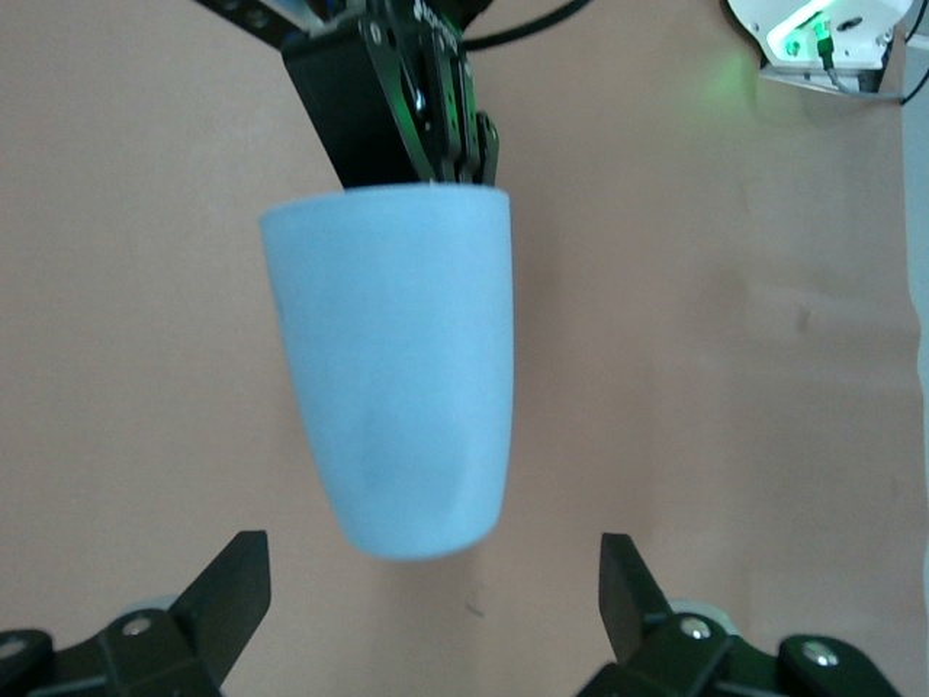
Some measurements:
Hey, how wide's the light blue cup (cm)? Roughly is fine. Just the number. 7
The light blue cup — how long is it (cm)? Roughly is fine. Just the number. 11
